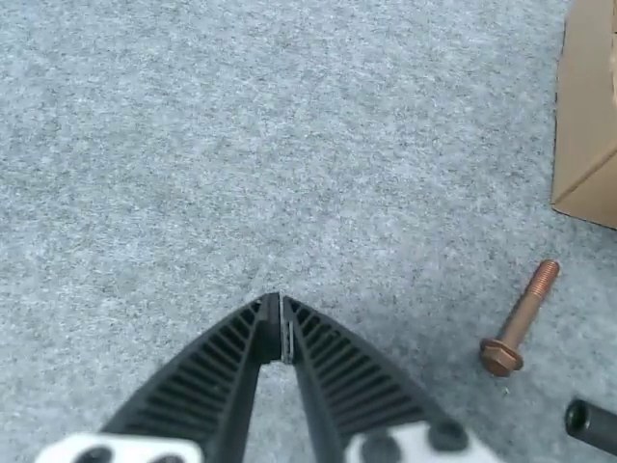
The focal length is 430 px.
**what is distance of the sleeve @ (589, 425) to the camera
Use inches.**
The camera is 7.8 inches from the sleeve @ (589, 425).

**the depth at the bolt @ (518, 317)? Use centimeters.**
It's 22.4 centimeters away.

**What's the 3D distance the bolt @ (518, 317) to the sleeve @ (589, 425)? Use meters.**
Approximately 0.055 meters.

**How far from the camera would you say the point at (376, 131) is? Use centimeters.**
Its depth is about 28.1 centimeters.

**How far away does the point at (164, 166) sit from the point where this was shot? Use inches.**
10.1 inches or so.

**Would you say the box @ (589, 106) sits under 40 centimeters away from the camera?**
Yes.

